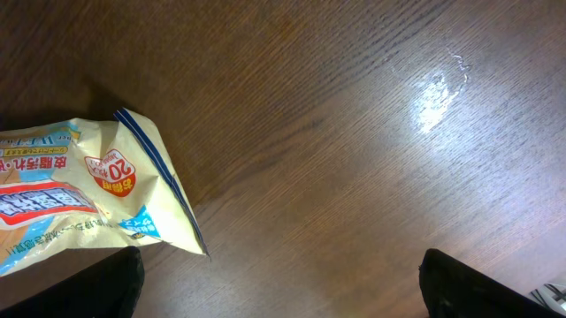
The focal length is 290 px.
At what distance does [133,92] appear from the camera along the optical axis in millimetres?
210

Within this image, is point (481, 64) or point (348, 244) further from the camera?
point (348, 244)

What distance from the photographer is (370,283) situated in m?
0.328

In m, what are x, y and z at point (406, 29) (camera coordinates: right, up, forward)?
(0.093, 0.094, 0.209)

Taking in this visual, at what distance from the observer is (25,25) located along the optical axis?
185 mm

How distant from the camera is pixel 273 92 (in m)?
0.221

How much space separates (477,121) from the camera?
24.9 centimetres

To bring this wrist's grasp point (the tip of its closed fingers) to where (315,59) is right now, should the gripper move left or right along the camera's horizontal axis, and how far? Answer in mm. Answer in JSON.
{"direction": "right", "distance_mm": 26}

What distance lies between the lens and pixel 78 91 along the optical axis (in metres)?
0.206

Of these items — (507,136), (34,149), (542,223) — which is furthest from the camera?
(542,223)

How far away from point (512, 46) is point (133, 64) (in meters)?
0.287

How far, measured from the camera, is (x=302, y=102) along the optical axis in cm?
22.6

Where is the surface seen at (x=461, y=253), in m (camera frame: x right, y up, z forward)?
(0.204, -0.109, 0.321)

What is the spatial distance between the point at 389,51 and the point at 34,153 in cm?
25.6

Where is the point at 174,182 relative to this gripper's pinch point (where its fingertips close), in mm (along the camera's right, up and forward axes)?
(-77, 17, 114)

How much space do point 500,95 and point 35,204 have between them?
0.368m

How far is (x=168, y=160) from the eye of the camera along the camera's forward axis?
0.211 metres

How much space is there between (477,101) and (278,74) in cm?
17.0

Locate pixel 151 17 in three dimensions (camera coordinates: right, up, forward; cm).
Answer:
(-8.6, 9.4, 19.0)

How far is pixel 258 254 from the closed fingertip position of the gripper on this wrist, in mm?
208

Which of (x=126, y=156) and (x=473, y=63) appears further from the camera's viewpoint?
(x=473, y=63)

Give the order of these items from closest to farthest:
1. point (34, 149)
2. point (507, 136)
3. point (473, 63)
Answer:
point (34, 149) < point (473, 63) < point (507, 136)

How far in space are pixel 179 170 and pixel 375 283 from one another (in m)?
0.252

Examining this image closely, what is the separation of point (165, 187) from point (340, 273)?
0.703 feet

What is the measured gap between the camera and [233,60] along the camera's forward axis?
20.7cm

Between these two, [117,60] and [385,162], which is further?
[385,162]

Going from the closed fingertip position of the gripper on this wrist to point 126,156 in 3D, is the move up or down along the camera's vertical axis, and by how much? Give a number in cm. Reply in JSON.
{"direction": "up", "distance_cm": 3.6}
